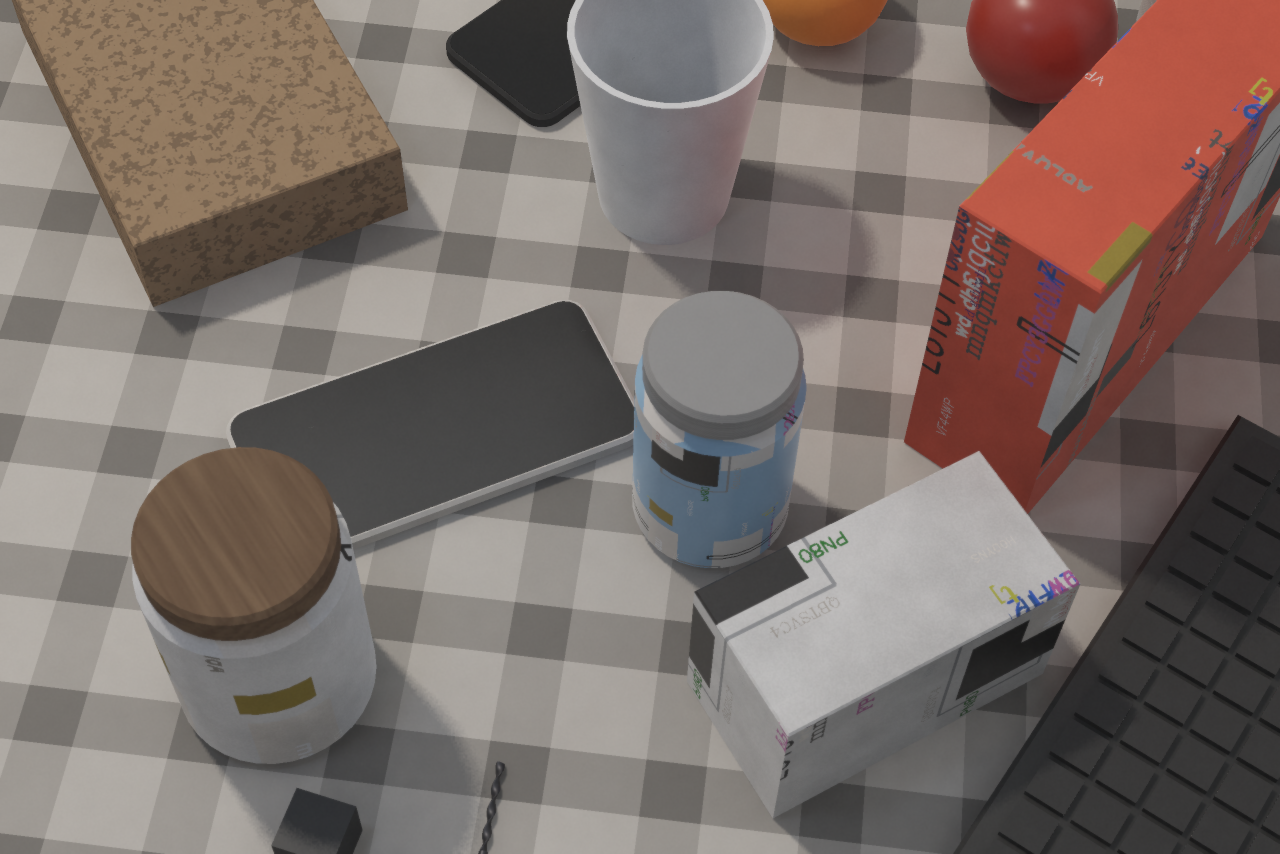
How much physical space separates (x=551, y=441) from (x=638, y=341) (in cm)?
6.6

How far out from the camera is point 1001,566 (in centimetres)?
71.3

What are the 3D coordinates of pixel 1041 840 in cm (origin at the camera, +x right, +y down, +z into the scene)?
(14.3, 14.7, 71.8)

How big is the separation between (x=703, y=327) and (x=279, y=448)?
19.5 centimetres

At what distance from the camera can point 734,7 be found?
2.738ft

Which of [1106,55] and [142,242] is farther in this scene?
[142,242]

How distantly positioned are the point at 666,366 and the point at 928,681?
144 mm

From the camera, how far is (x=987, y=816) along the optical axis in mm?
726

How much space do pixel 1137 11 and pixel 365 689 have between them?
1.634 feet

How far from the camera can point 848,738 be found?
2.333 ft

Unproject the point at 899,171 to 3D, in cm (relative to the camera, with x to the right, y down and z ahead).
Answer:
(11.7, -11.5, 90.6)

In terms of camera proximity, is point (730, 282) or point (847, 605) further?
point (730, 282)

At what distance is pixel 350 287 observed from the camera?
0.87 metres

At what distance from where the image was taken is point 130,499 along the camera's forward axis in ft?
2.65

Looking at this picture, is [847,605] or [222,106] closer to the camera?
[847,605]

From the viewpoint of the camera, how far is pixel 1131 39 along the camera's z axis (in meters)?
0.74

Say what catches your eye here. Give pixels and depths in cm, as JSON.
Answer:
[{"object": "jar", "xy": [254, 604], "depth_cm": 65.6}, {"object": "cup", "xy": [659, 145], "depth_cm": 81.2}]

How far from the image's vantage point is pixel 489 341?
0.84 metres
